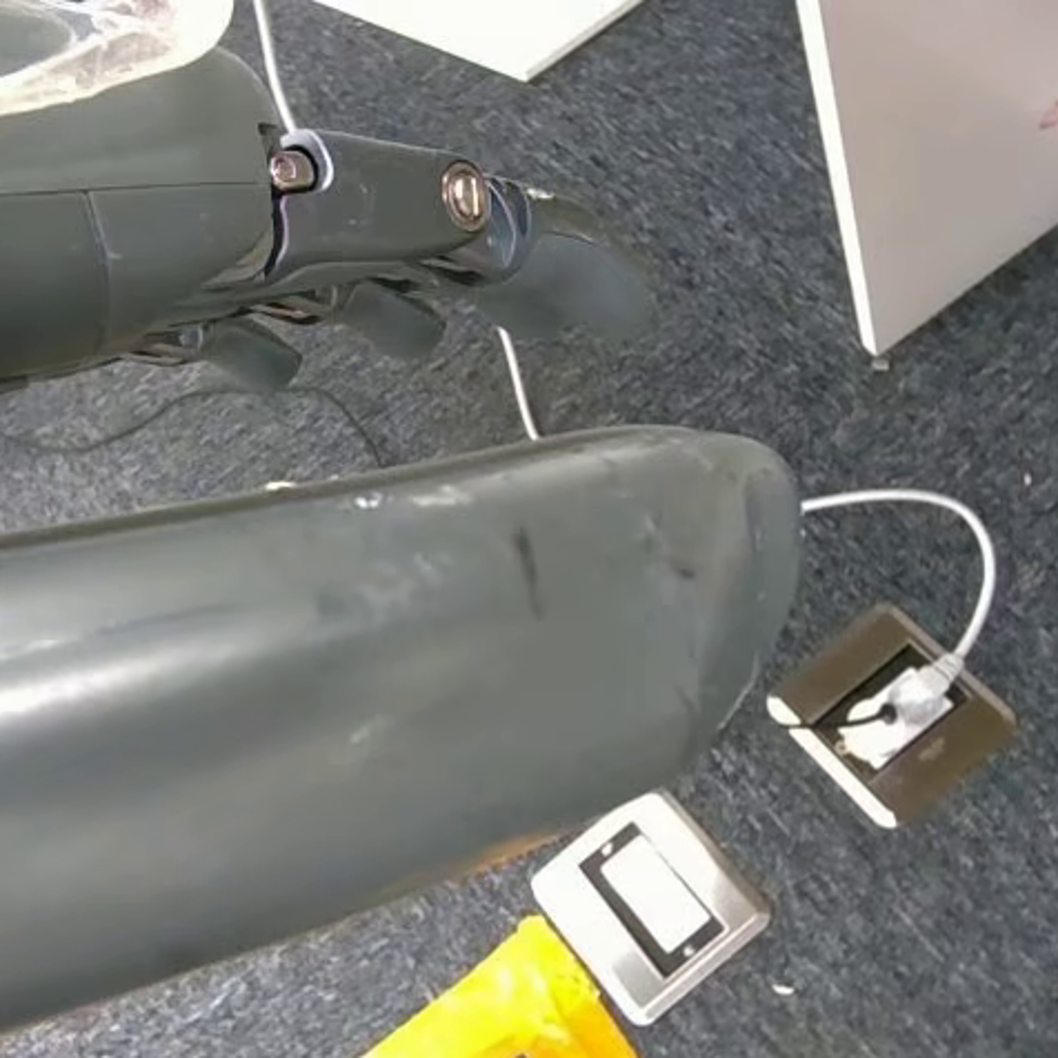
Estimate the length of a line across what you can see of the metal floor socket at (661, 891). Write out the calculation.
Real size ≈ 12.2 cm
Endpoints: (580, 959), (717, 846)
Size in pixels = sqrt((717 - 580)^2 + (959 - 846)^2) = 178 px
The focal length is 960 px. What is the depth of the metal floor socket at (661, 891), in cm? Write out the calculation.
Depth = focal length * real size / size in pixels = 960 * 12.2 / 178 = 65.8 cm
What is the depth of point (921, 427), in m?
0.743
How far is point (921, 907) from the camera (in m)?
0.609
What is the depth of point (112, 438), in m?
0.947
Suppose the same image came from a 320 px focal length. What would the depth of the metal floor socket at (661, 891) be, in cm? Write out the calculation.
Depth = focal length * real size / size in pixels = 320 * 12.2 / 178 = 21.9 cm
